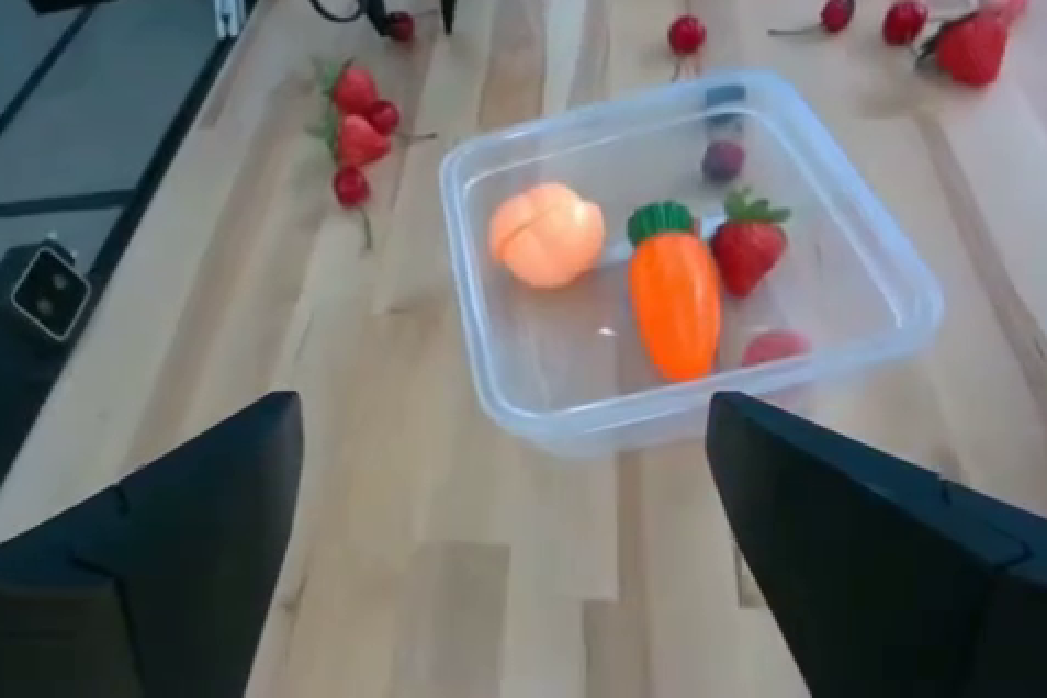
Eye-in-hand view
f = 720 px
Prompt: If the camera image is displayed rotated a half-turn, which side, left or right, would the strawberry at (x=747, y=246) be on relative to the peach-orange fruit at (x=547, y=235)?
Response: left

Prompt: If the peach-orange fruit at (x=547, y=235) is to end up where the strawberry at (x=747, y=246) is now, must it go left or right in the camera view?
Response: right

